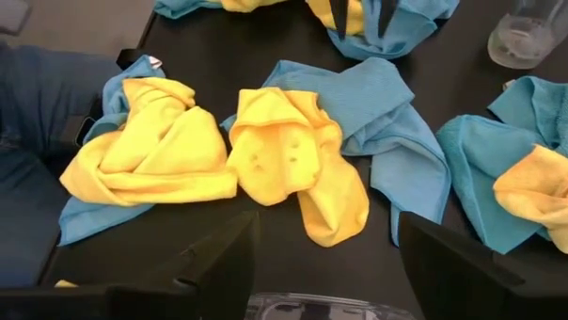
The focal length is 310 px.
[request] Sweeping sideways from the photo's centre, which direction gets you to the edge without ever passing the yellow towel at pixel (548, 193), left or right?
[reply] left
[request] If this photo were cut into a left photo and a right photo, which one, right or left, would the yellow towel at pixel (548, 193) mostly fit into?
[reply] right
